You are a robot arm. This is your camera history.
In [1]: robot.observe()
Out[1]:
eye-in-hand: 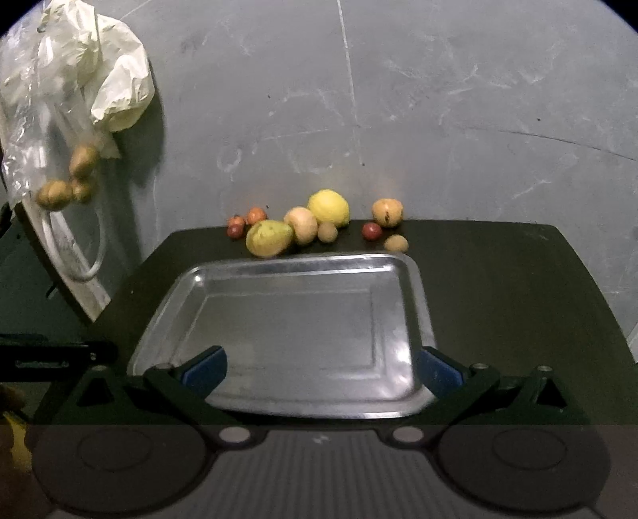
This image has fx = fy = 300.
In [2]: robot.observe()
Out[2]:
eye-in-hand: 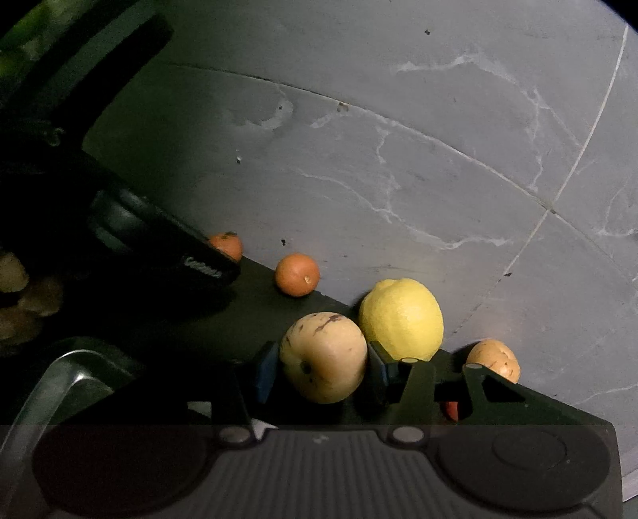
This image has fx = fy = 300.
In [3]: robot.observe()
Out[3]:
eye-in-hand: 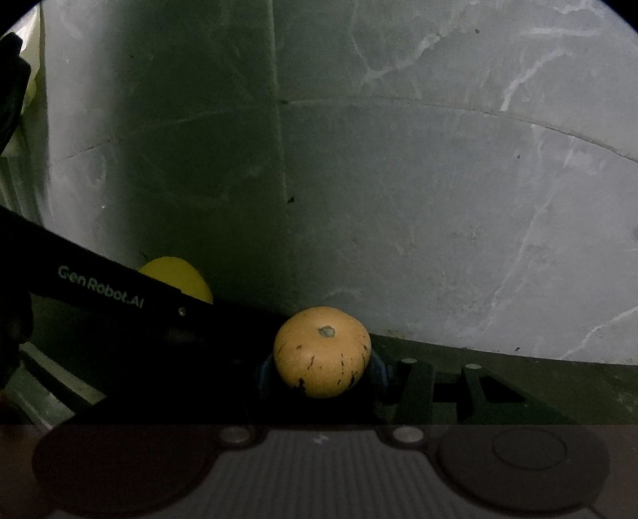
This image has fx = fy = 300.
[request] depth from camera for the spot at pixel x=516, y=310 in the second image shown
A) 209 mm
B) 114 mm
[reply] A)
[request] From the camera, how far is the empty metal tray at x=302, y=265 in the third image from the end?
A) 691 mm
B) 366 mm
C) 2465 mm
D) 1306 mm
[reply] B)
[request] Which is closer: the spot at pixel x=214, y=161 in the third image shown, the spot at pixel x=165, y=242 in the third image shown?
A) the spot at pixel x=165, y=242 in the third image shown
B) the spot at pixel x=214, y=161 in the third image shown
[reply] B)
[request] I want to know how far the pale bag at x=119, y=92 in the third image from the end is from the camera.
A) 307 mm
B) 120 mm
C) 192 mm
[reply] A)
